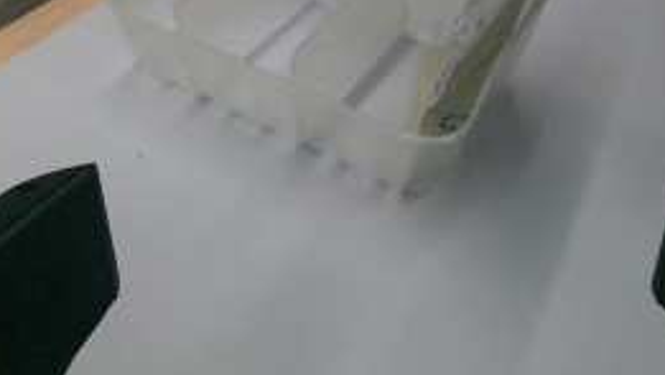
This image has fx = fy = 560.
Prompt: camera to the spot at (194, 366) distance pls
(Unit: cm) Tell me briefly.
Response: Depth: 23.4 centimetres.

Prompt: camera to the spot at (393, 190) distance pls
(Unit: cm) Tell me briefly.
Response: Depth: 29.5 centimetres.

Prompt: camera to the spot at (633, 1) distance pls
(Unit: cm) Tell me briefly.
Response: Depth: 41.8 centimetres.

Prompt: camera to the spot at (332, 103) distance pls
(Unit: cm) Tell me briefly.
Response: Depth: 26.2 centimetres.

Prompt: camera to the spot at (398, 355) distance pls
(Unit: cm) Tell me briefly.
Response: Depth: 23.7 centimetres.

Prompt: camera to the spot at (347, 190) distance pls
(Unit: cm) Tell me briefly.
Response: Depth: 29.5 centimetres.

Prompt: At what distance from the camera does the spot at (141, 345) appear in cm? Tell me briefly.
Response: It's roughly 24.0 centimetres from the lens.

